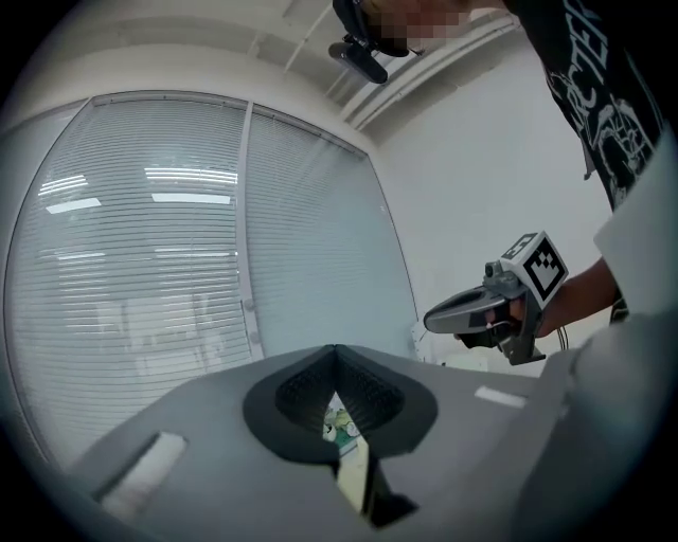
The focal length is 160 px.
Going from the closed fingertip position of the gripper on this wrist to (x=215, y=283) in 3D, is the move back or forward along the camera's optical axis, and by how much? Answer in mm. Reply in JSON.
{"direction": "forward", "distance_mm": 319}

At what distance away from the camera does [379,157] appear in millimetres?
1478

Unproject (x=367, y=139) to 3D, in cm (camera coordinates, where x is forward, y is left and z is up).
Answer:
(143.1, -29.4, 142.5)

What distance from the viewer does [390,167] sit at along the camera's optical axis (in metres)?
1.41

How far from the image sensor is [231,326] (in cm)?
42.9

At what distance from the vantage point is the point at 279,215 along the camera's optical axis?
0.63 m

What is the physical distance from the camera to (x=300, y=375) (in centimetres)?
7.1

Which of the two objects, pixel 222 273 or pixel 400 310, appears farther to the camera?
pixel 400 310

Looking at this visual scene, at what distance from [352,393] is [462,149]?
1.67m

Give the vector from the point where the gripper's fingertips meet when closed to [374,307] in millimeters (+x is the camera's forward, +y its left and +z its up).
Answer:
(746, -183, -151)

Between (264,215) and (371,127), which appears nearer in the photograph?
(264,215)

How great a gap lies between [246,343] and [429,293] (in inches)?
49.36

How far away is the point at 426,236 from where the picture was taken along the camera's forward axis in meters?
1.19

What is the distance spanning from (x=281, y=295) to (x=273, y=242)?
207mm

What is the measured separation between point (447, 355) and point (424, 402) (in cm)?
144.6

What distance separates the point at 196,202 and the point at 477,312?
0.77 metres

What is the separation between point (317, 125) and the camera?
95.2 cm

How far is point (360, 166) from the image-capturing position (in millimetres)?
1179

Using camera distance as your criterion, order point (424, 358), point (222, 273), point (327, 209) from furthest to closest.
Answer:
1. point (424, 358)
2. point (327, 209)
3. point (222, 273)

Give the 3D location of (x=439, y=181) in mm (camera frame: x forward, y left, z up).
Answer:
(1094, -818, 736)

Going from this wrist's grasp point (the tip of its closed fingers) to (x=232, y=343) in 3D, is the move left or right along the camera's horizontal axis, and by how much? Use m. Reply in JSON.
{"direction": "left", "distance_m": 0.341}

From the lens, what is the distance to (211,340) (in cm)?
38.1

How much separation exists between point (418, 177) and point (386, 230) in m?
0.64

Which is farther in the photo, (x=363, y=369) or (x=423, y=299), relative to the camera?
(x=423, y=299)

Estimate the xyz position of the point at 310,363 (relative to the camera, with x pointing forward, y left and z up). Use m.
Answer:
(0.080, 0.016, -0.052)

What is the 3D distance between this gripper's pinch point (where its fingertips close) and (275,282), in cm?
51.4

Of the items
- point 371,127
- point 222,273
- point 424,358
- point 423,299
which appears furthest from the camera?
point 371,127
